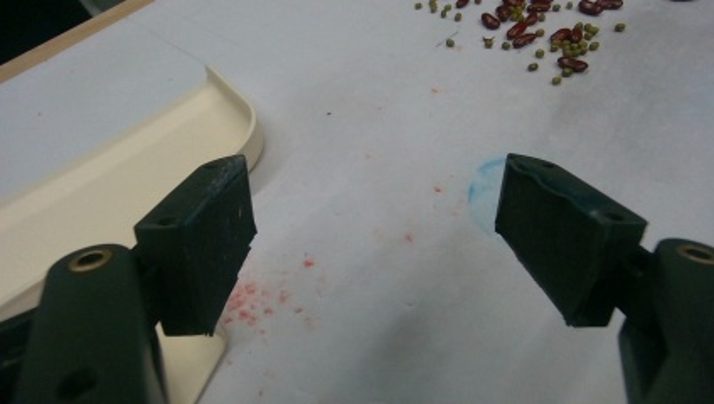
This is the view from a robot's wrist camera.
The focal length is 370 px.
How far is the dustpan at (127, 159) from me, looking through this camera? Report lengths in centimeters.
About 22.3 cm.
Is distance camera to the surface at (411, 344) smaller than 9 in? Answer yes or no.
Yes.
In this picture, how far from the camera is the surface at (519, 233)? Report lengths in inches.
4.1 in, roughly.
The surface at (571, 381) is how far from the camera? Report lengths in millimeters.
Close to 122 mm.
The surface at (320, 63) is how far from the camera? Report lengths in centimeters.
About 25.0 cm.
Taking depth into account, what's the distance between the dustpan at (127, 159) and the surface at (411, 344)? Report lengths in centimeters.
About 20.0 cm.
